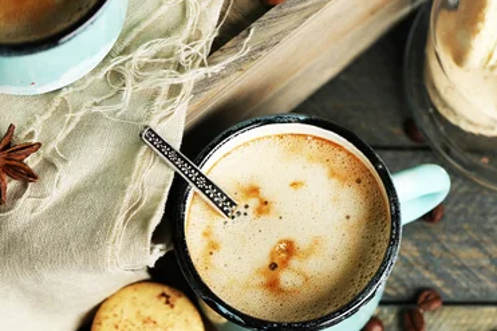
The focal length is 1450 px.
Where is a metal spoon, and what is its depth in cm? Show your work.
Location: (190, 173)
Edges: (142, 130), (233, 213)
Size in the image = sqrt((233 - 142)^2 + (213 - 130)^2) = 123 px
Real size: about 4.1 cm
Depth = focal length * real size / size in the image = 1450 * 4.1 / 123 = 48.3 cm
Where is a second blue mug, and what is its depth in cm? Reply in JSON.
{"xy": [359, 307], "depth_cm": 47.4}
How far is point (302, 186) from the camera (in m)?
0.491
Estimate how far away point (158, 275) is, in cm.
53.6
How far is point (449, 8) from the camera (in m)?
0.519
